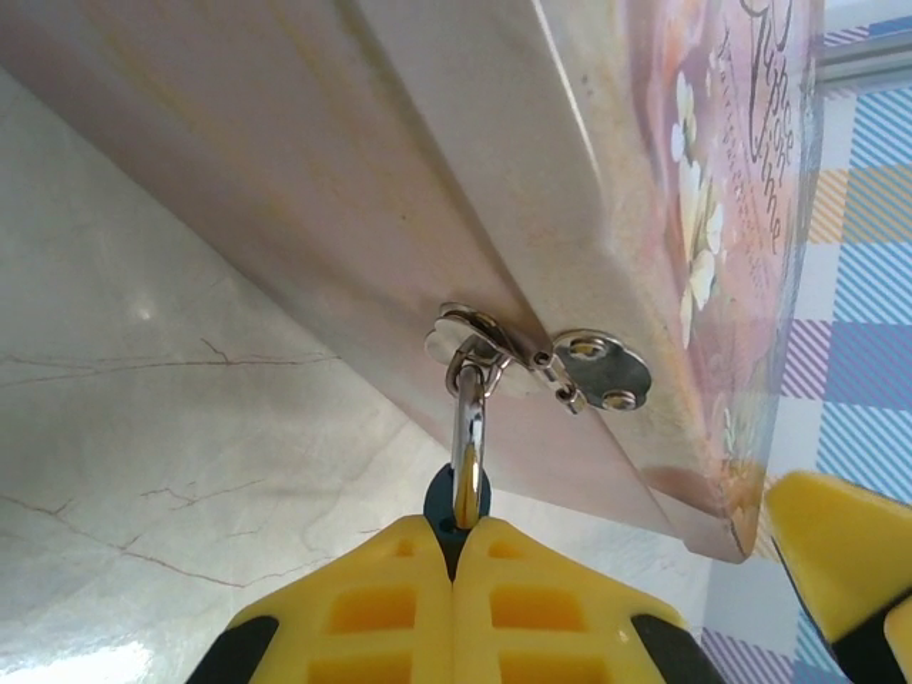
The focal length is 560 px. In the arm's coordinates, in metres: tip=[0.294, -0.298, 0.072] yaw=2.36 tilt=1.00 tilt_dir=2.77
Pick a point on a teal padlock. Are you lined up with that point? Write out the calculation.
Teal padlock: at (459, 503)
Going straight down, the gripper lands at: (249, 488)
Gap right in the image ~ -0.001 m
Gap up in the image ~ 0.011 m (measured parallel to the ground, though from here the point appears below the landing spot)
Image right, in the arm's axes = (cos(yaw), sin(yaw)) = (cos(2.36), sin(2.36)) = (-0.710, 0.704)
Image up, in the arm's axes = (-sin(yaw), cos(yaw)) = (-0.704, -0.710)
Move = gap right * image right + gap up * image up = -0.001 * (-0.710, 0.704) + 0.011 * (-0.704, -0.710) = (-0.007, -0.009) m
Goal = tip + move = (0.294, -0.298) + (-0.007, -0.009) = (0.287, -0.307) m
Length of the move = sqrt((-0.007)**2 + (-0.009)**2) = 0.011 m
Lined up (within 0.02 m)? 0.011 < 0.02, so yes
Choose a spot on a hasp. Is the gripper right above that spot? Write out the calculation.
Hasp: at (492, 348)
Going straight down, the gripper lands at: (249, 488)
Gap right in the image ~ 0.004 m
Gap up in the image ~ 0.035 m
Image right, in the arm's axes = (cos(yaw), sin(yaw)) = (cos(2.36), sin(2.36)) = (-0.710, 0.704)
Image up, in the arm's axes = (-sin(yaw), cos(yaw)) = (-0.704, -0.710)
Move = gap right * image right + gap up * image up = 0.004 * (-0.710, 0.704) + 0.035 * (-0.704, -0.710) = (-0.027, -0.022) m
Goal = tip + move = (0.294, -0.298) + (-0.027, -0.022) = (0.267, -0.320) m
Length of the move = sqrt((-0.027)**2 + (-0.022)**2) = 0.035 m
Lined up (within 0.02 m)? 0.035 >= 0.02, so no
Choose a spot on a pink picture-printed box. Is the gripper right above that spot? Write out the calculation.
Pink picture-printed box: at (429, 171)
Going straight down, the gripper lands at: (249, 488)
Gap right in the image ~ -0.022 m (measured parallel to the ground, though from here the point appears right of the landing spot)
Gap up in the image ~ 0.057 m
Image right, in the arm's axes = (cos(yaw), sin(yaw)) = (cos(2.36), sin(2.36)) = (-0.710, 0.704)
Image up, in the arm's axes = (-sin(yaw), cos(yaw)) = (-0.704, -0.710)
Move = gap right * image right + gap up * image up = -0.022 * (-0.710, 0.704) + 0.057 * (-0.704, -0.710) = (-0.025, -0.056) m
Goal = tip + move = (0.294, -0.298) + (-0.025, -0.056) = (0.269, -0.354) m
Length of the move = sqrt((-0.025)**2 + (-0.056)**2) = 0.061 m
Lined up (within 0.02 m)? 0.061 >= 0.02, so no
